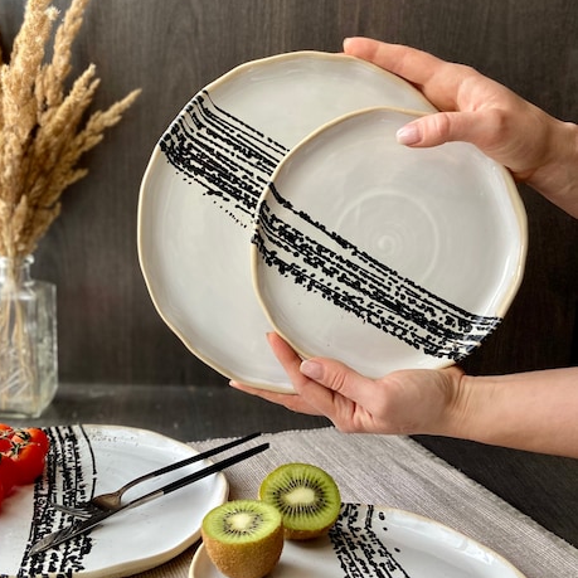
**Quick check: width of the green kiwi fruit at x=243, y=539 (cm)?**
5.6

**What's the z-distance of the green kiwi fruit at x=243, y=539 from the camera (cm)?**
79.1

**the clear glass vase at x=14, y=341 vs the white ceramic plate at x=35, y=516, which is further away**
clear glass vase

